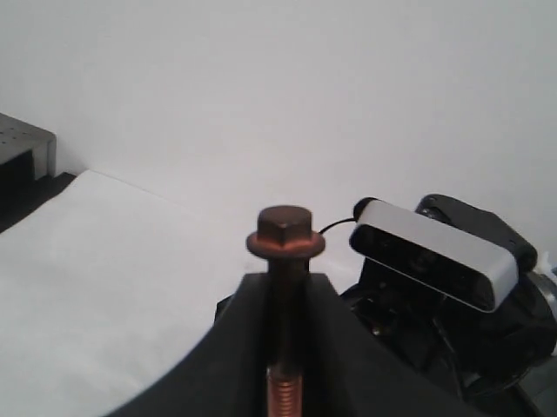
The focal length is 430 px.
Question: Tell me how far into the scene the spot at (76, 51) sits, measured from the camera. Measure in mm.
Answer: around 695 millimeters

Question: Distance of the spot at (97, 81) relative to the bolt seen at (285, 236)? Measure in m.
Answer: around 0.706 meters

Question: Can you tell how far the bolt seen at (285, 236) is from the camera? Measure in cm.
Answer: around 10.3 centimeters

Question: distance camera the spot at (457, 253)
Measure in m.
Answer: around 0.196 meters

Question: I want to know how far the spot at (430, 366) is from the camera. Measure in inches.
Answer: around 8.9 inches

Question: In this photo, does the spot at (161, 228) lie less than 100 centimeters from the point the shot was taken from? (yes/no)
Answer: yes

